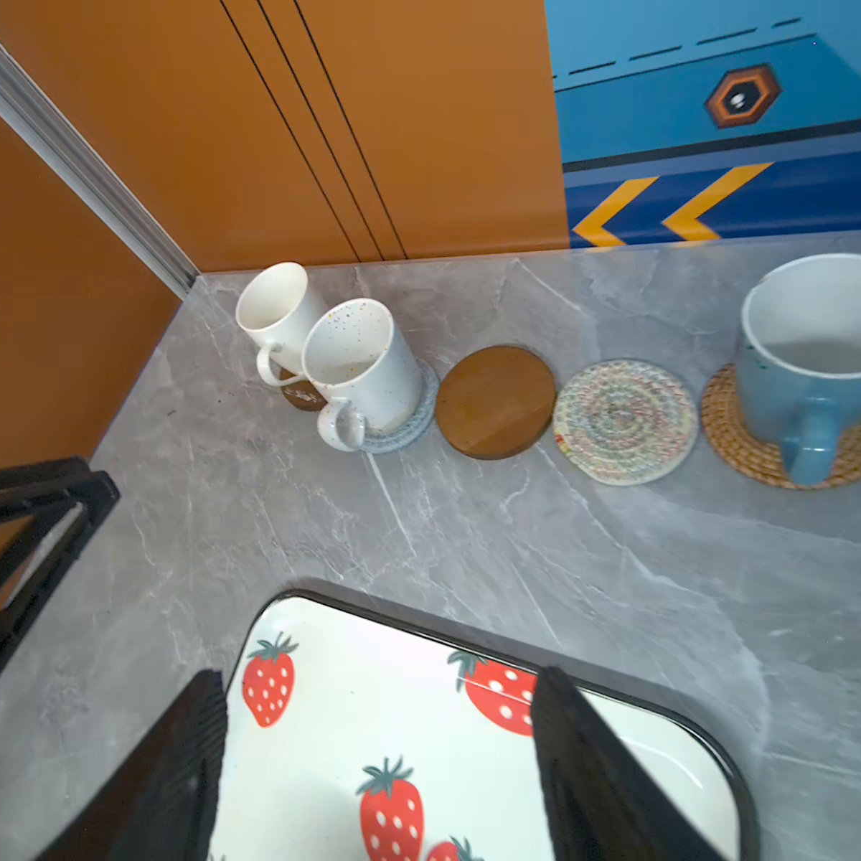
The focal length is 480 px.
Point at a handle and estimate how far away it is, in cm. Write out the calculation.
Pixel: (812, 438)
Opposite edges: (799, 484), (821, 398)
Apparent size = √((821 − 799)² + (484 − 398)²) = 89 px
Real size ≈ 4.5 cm
Depth = focal length × real size / apparent size = 480 × 4.5 / 89 = 24.3 cm
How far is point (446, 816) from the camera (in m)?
0.31
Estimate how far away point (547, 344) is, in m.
0.46
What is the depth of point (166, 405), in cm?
64.9
